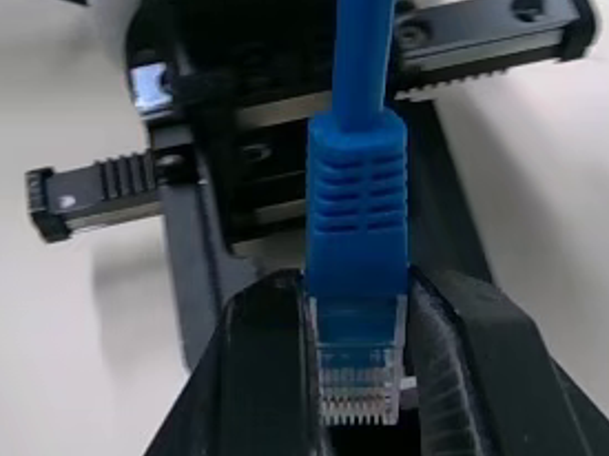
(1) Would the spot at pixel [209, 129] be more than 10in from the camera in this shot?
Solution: no
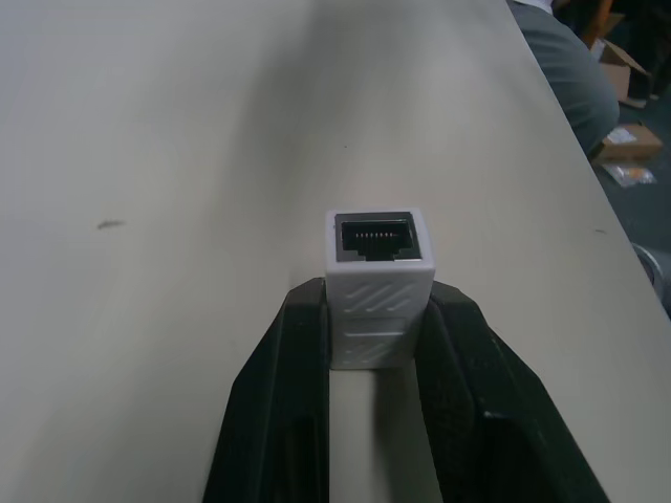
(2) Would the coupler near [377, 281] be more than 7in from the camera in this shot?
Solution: no
